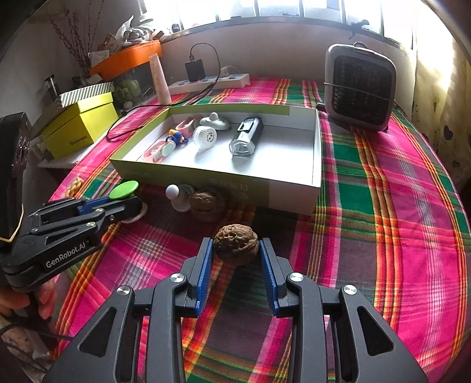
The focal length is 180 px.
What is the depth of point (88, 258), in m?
0.142
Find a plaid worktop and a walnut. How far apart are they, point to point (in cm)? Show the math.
Plaid worktop: at (383, 236), depth ≈ 11.6 cm
Walnut: at (236, 243), depth ≈ 10.5 cm
Offset in the image plane ≈ 12.9 cm
Depth offset = 11.6 - 10.5 = 1.1 cm
Total distance = √(offset in the image plane² + depth offset²) = √(12.9² + 1.1²) = 12.9 cm
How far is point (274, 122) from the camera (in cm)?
23.6
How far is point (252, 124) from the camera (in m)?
0.208
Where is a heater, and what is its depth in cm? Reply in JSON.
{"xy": [361, 88], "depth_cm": 17.7}
